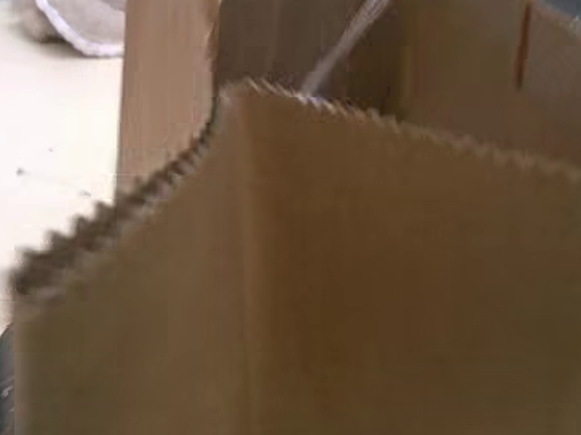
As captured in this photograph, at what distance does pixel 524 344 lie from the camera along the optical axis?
6.4 centimetres

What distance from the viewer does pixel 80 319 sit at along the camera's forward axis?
0.158 feet

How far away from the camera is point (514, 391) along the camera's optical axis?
67 millimetres

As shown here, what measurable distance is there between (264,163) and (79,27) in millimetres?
519

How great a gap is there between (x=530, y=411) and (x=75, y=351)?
0.157 ft

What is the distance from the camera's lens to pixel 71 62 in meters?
0.514

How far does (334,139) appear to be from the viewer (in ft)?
0.203

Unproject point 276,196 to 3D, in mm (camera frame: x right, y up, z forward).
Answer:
(-1, 2, 68)

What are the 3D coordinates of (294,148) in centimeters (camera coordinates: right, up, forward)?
(0.0, 0.7, 6.4)

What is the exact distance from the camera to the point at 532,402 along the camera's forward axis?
0.220 ft

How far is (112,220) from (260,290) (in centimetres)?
2.5

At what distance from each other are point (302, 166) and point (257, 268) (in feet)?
0.048

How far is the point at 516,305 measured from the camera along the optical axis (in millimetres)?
62

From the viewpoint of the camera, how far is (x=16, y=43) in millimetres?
546

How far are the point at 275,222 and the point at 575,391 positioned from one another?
36 mm

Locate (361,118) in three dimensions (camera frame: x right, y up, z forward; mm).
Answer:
(7, 9, 60)

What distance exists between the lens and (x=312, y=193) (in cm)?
6.6
